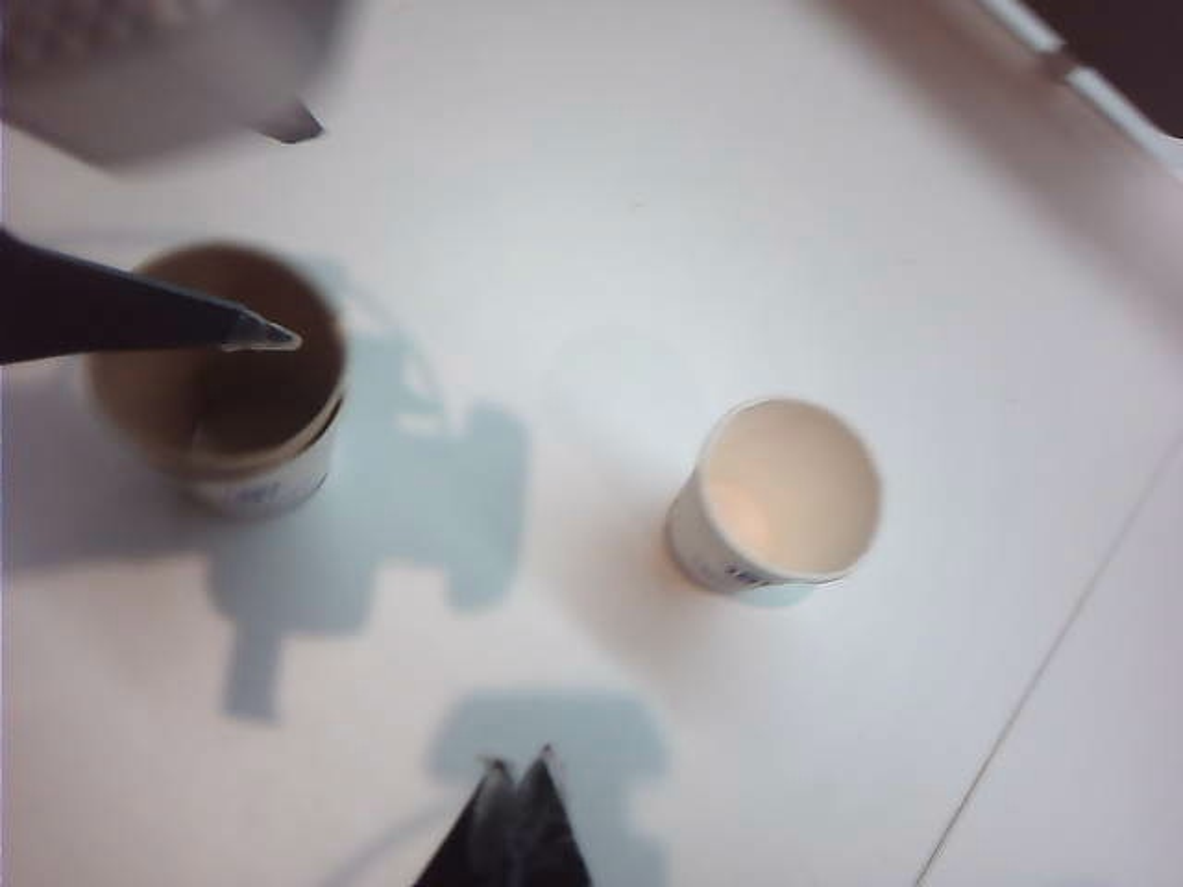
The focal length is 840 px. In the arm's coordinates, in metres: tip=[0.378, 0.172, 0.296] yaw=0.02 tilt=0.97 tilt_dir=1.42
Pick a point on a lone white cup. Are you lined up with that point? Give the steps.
Lone white cup: at (777, 501)
Spot straight below the gripper: (416, 785)
Gap right in the picture ~ 0.147 m
Gap up in the picture ~ 0.124 m
Picture right, in the arm's axes = (cos(yaw), sin(yaw)) = (cos(0.02), sin(0.02)) = (1.000, 0.020)
Picture up, in the arm's axes = (-sin(yaw), cos(yaw)) = (-0.020, 1.000)
Move = gap right * picture right + gap up * picture up = 0.147 * (1.000, 0.020) + 0.124 * (-0.020, 1.000) = (0.145, 0.127) m
New position = tip + move = (0.378, 0.172) + (0.145, 0.127) = (0.523, 0.299) m
Distance to move = sqrt(0.145**2 + 0.127**2) = 0.193 m
Lined up (within 0.02 m)? 0.193 >= 0.02, so no
